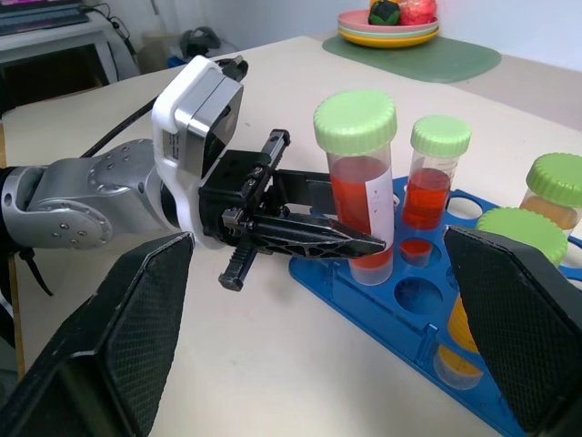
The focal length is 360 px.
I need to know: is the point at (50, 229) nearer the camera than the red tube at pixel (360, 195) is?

No

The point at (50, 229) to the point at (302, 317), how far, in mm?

approx 183 mm

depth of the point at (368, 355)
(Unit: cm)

It's roughly 24.0 cm from the lens.

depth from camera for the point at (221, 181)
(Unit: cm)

It's 21.2 cm away.

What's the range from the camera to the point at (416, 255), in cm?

Approximately 25.1 cm.

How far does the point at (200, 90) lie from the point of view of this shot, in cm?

Its depth is about 16.6 cm.

